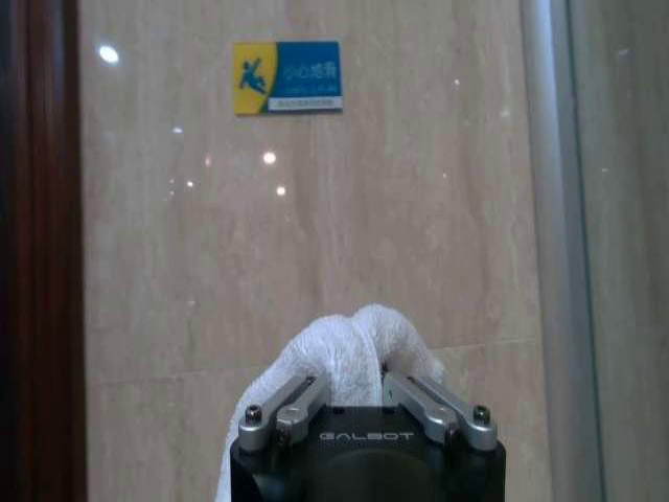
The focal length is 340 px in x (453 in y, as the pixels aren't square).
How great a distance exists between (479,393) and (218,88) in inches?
19.25

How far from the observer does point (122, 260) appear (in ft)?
1.479

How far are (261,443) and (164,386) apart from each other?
397 millimetres

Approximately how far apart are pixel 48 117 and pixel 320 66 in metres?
0.358

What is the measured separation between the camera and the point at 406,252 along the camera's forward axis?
1.595ft

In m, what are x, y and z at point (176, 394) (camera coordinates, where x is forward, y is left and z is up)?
(0.445, 0.217, -0.140)

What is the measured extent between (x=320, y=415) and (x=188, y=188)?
15.64 inches

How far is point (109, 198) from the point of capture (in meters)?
0.453

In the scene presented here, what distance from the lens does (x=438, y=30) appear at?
50.5 cm

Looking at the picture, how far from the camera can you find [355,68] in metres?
0.489

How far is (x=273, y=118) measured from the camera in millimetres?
474

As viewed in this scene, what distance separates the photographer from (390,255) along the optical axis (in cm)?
48.3

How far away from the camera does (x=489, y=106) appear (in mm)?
509

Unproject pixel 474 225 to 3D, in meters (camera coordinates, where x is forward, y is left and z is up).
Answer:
(0.498, -0.196, 0.031)

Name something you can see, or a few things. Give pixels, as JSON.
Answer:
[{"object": "towel", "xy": [350, 346]}]
